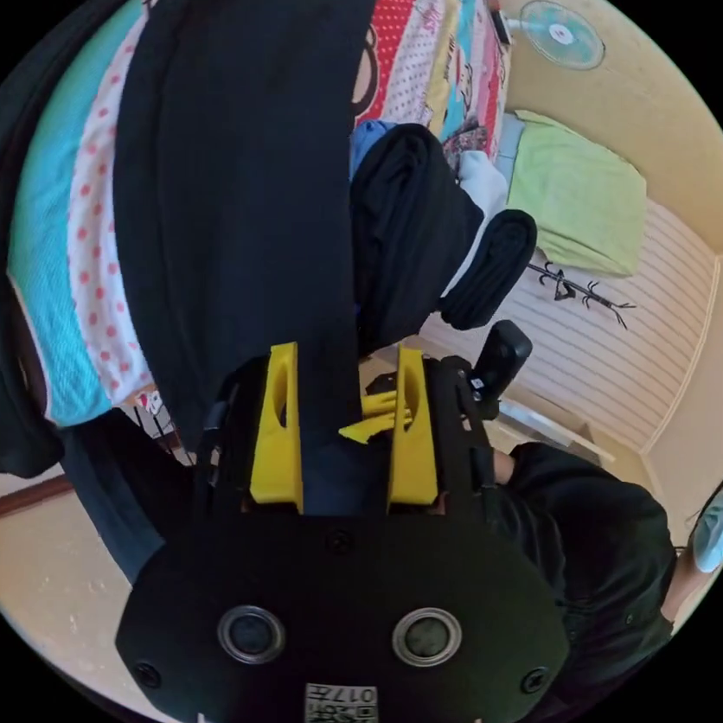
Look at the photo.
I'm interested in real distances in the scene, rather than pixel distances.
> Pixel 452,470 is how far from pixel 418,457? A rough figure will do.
The Euclidean distance from pixel 418,457 to pixel 452,470 measures 12 mm.
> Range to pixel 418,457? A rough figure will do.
The image puts pixel 418,457 at a depth of 73 mm.
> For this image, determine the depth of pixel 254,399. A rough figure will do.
The distance from the camera to pixel 254,399 comes out to 89 mm.
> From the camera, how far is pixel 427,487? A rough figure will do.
Pixel 427,487 has a depth from the camera of 65 mm.
